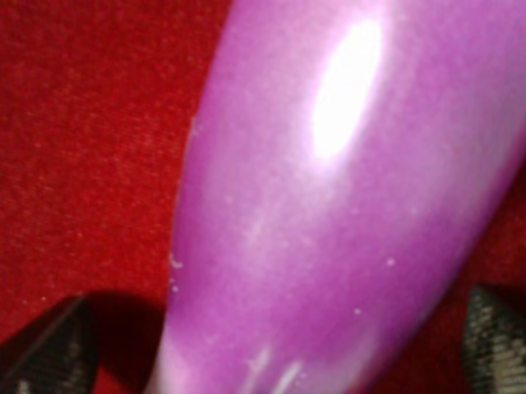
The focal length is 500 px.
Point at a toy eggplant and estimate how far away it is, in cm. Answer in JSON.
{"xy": [357, 148], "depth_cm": 6.3}
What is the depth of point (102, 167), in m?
0.12
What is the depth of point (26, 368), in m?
0.09
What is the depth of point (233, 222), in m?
0.07
